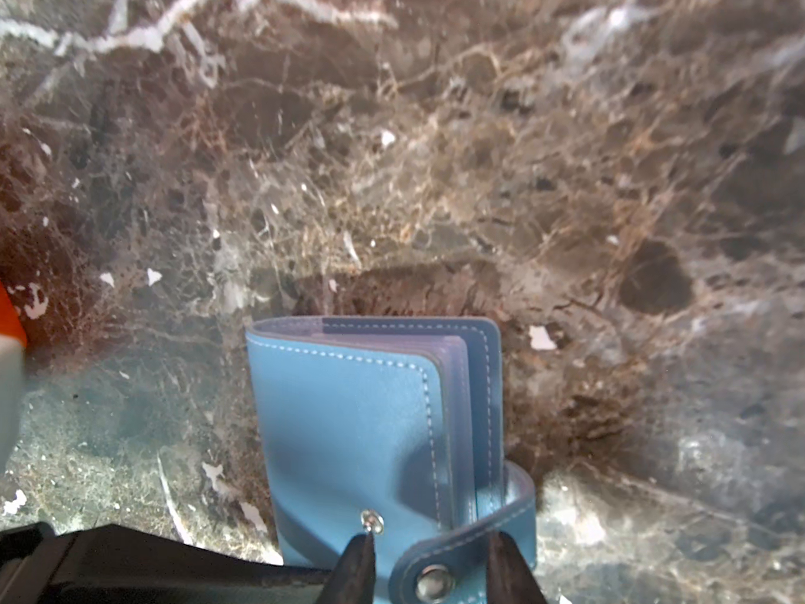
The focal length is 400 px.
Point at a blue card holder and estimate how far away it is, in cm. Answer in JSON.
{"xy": [378, 395], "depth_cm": 10.2}
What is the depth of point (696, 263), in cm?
9.3
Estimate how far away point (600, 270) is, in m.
0.101
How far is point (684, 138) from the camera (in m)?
0.089
